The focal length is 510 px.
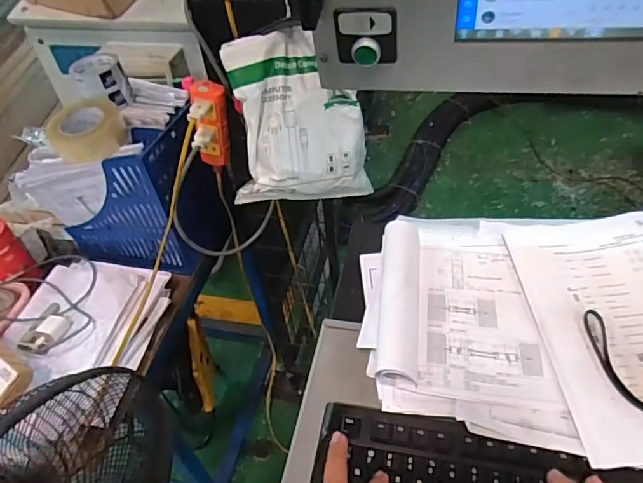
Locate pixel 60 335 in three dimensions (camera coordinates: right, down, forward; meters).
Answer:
(-0.489, 0.177, 0.956)

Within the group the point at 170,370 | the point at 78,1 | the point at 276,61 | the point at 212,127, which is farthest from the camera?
the point at 78,1

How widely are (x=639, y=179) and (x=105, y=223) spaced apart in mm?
2436

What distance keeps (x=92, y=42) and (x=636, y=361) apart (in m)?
1.887

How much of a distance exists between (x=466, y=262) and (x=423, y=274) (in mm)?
64

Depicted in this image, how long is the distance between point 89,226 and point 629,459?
0.988 m

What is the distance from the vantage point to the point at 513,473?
0.464 meters

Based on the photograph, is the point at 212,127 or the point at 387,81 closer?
the point at 387,81

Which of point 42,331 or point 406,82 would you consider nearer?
point 406,82

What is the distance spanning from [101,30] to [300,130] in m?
1.300

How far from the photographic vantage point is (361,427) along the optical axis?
1.673 ft

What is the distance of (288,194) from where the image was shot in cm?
83.9

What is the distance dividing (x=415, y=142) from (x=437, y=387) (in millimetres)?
2292

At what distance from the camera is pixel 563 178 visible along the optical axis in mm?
2568

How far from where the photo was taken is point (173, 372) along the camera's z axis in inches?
57.50

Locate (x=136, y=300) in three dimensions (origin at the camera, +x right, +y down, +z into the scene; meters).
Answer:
(-0.364, 0.116, 1.007)

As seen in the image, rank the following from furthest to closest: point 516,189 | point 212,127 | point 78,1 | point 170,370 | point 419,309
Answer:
point 516,189 → point 78,1 → point 170,370 → point 212,127 → point 419,309

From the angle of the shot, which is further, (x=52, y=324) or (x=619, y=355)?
(x=52, y=324)

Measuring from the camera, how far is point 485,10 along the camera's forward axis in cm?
47.7

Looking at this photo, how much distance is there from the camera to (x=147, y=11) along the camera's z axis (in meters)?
1.709

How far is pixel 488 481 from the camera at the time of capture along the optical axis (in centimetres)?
46.2

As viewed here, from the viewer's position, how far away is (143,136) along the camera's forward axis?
3.203 feet

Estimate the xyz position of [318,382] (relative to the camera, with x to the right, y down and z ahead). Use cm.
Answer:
(-0.3, 15.6, 56.3)
